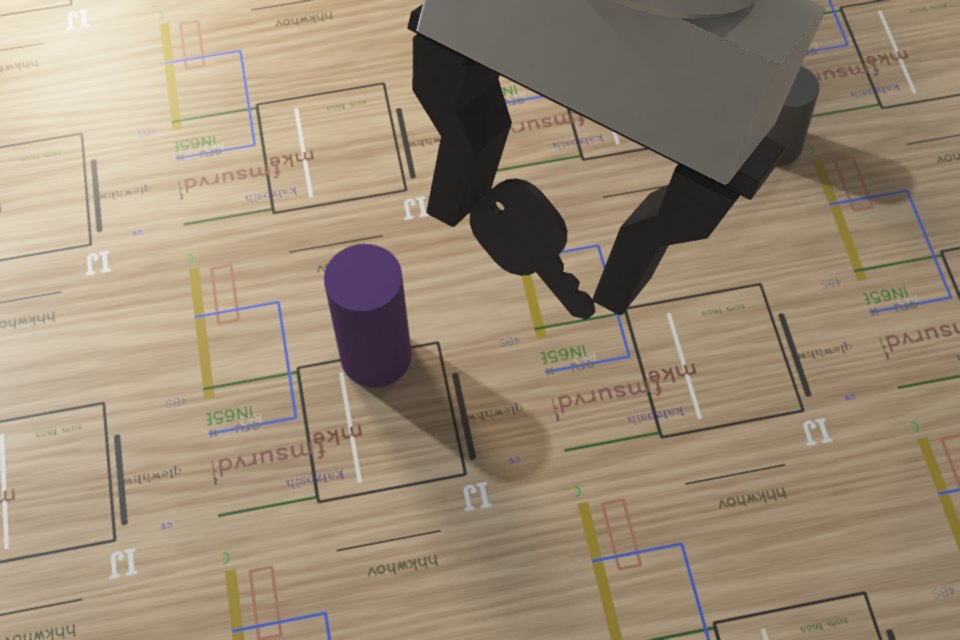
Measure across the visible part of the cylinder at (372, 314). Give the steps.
Physical size: about 3.6 cm
Edge pixels: (332, 320), (406, 310)
Apparent size = sqrt((406 - 332)^2 + (320 - 310)^2) = 75 px
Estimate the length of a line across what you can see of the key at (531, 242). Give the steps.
Physical size: about 4.5 cm
Edge pixels: (488, 191), (592, 315)
Apparent size = sqrt((592 - 488)^2 + (315 - 191)^2) = 162 px
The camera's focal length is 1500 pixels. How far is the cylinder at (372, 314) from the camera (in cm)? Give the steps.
Distance from the camera = focal length * physical size / apparent size = 1500 * 3.6 / 75 = 72.0 cm
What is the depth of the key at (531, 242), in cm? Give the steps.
Distance from the camera = focal length * physical size / apparent size = 1500 * 4.5 / 162 = 41.7 cm
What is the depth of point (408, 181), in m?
0.827
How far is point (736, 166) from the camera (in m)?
0.359
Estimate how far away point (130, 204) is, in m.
0.823
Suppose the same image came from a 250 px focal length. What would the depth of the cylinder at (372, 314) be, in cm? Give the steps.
Distance from the camera = focal length * physical size / apparent size = 250 * 3.6 / 75 = 12.0 cm
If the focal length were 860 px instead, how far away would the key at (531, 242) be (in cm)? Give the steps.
Distance from the camera = focal length * physical size / apparent size = 860 * 4.5 / 162 = 23.9 cm
